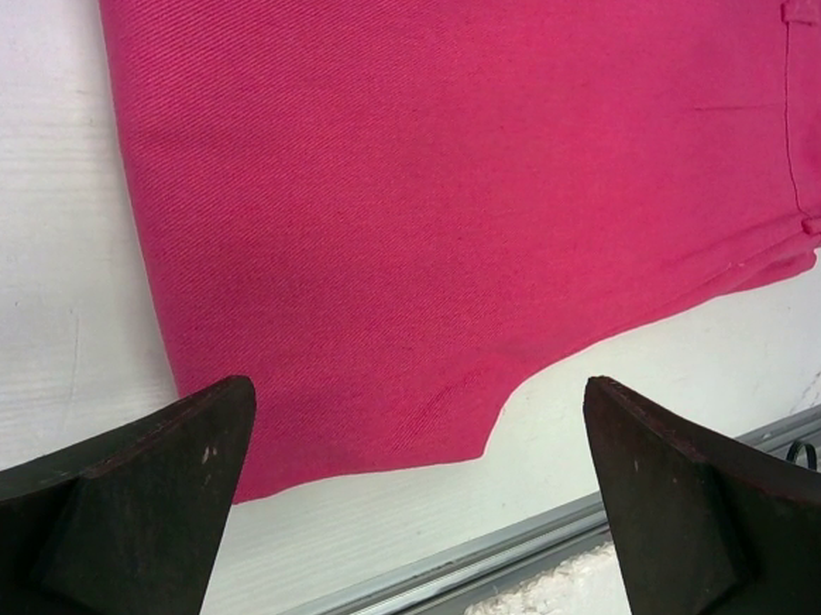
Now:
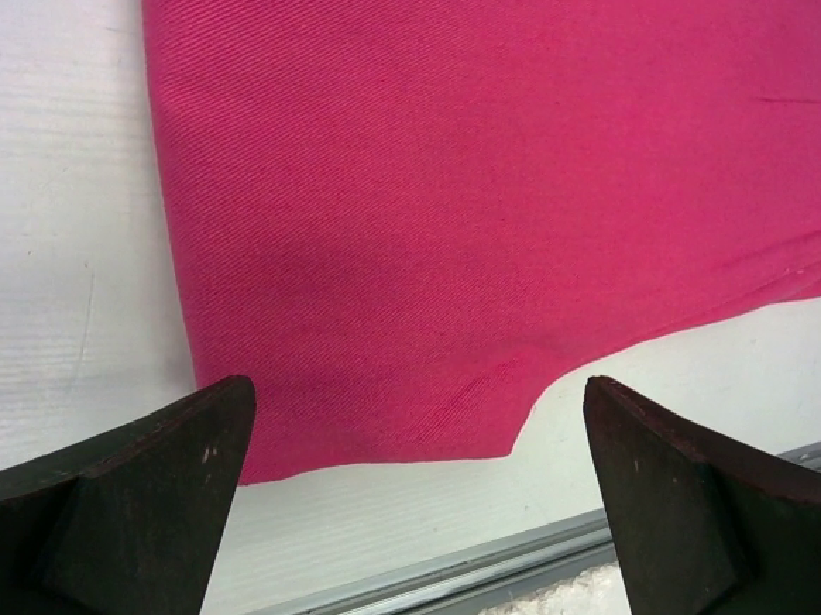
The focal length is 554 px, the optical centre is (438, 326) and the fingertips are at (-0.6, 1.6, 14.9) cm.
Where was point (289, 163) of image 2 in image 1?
[255, 202]
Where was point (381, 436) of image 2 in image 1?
[360, 448]
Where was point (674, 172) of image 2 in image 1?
[617, 182]
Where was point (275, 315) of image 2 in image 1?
[252, 344]
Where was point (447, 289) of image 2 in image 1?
[412, 307]
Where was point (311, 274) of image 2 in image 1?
[282, 304]
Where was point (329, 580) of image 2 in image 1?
[321, 589]
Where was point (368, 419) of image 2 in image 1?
[346, 433]
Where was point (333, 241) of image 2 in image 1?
[302, 272]
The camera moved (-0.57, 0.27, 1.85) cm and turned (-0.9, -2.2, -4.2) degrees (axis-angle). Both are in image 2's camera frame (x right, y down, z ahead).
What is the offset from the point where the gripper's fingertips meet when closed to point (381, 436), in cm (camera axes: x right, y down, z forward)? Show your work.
In image 1: (360, 448)
Lens distortion: small
Corrected for the turn = (360, 448) rotated by (0.9, 2.2, 4.2) degrees = (373, 433)
Disparity in x = 373 − 381 = -8 px, too small to triangulate
Depth ≈ 22.5 cm
Right of the camera = (x − centre x) × depth ÷ focal length = (381 − 438) × 22.5 ÷ 554 = -2.3 cm
Down from the camera = (y − centre y) × depth ÷ focal length = (436 − 326) × 22.5 ÷ 554 = 4.5 cm
From the fingertips = (right, down, depth) − fingertips = (-2.3, 4.5, 22.5) − (-0.6, 1.6, 14.9) = (-1.7, 2.9, 7.6) cm
Would closing now pinch that exact spot? no
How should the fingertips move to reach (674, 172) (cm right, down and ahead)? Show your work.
In image 1: (617, 182)
Lens distortion: small, but there's too little parallax to triangulate reliably
Depth ≈ 29.5 cm
Right of the camera ≈ 12.7 cm
Down from the camera ≈ -8.3 cm
From the fingertips = (right, down, depth) − fingertips = (12.7, -8.3, 29.5) − (-0.6, 1.6, 14.9) = (13.3, -9.9, 14.6) cm
Would closing now pinch that exact spot? no
